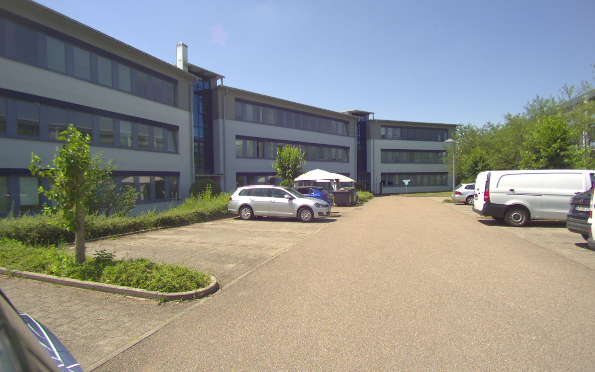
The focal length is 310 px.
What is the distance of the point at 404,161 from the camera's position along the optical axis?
1715 inches

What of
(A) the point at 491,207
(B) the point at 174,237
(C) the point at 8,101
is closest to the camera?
(B) the point at 174,237

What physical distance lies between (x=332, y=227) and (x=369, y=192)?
24.3 m

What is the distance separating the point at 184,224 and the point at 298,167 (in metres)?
6.33

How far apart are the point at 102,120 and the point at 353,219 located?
1456 centimetres

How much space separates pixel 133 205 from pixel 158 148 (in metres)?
11.4

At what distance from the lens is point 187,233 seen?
9.50 metres

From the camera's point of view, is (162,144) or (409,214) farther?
(162,144)

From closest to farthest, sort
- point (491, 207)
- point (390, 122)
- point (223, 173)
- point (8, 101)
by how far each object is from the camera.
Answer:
point (491, 207)
point (8, 101)
point (223, 173)
point (390, 122)

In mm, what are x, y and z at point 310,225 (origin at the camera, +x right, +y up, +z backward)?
(674, -1475, -11617)

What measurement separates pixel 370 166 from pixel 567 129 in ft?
98.7

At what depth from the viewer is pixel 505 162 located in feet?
114

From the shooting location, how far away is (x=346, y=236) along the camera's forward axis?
8.96m

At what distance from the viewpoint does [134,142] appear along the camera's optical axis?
1889cm

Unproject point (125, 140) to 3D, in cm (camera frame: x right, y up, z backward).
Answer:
(-998, 259, -1842)

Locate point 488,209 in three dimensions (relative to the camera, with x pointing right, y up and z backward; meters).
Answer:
(6.68, -0.81, -10.57)

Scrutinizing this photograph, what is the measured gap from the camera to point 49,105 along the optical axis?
47.5ft

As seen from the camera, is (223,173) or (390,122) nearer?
(223,173)

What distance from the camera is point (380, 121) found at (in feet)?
138

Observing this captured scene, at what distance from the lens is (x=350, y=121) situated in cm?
3937

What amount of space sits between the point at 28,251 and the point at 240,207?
8.14 m

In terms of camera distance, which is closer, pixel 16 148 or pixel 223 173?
pixel 16 148

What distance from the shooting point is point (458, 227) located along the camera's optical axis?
10200 mm
